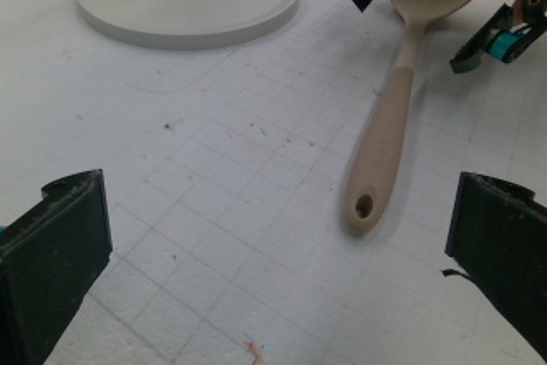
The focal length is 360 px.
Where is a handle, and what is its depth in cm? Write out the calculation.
Position in the image: (377, 160)
Edges: (361, 141), (400, 155)
Apparent size = sqrt((400 - 361)^2 + (155 - 141)^2) = 41 px
True size: about 2.2 cm
Depth = focal length * true size / apparent size = 360 * 2.2 / 41 = 19.3 cm
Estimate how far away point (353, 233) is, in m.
0.180
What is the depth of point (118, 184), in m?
0.195
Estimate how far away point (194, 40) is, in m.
0.279
